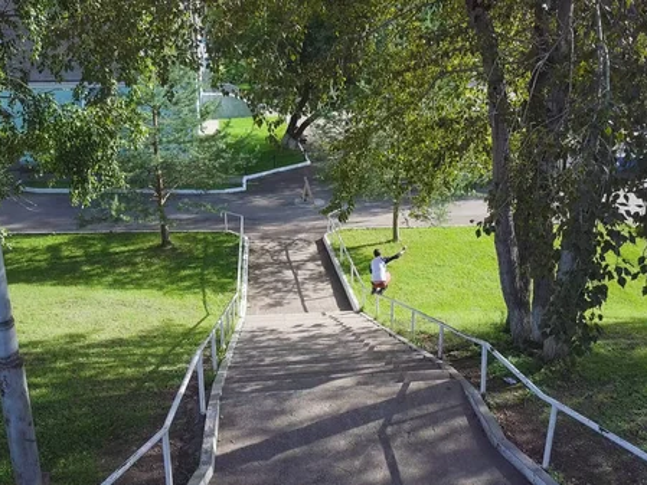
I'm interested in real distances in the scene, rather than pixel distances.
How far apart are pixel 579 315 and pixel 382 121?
15.1 ft

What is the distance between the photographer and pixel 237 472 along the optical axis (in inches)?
209

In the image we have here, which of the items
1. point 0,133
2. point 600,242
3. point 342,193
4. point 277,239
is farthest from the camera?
point 277,239

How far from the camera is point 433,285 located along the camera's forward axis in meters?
16.0

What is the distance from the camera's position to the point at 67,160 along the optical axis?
34.9 ft

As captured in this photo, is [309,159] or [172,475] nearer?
[172,475]

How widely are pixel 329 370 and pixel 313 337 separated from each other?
2.79 metres

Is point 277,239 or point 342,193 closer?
point 342,193

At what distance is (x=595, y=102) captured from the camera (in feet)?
15.7

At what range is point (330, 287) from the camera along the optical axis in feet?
53.2

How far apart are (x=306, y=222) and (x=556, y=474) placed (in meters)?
16.7

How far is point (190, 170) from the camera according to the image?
62.1 ft

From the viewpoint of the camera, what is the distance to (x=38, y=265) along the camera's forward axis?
695 inches

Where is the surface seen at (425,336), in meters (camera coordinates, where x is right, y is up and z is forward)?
(1.61, -1.47, 10.34)

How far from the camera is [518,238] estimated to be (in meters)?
8.96

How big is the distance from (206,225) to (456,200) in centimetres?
873

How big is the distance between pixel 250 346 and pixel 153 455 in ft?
13.2

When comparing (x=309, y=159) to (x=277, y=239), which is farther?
(x=309, y=159)

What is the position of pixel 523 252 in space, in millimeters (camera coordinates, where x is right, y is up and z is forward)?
(2705, -137, 8846)

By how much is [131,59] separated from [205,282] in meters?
8.62

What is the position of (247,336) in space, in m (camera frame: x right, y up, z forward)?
(-1.23, -1.51, 10.65)

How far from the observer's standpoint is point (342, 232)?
2032cm

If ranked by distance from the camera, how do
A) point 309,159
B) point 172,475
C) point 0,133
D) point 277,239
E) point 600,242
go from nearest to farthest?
point 600,242 < point 172,475 < point 0,133 < point 277,239 < point 309,159
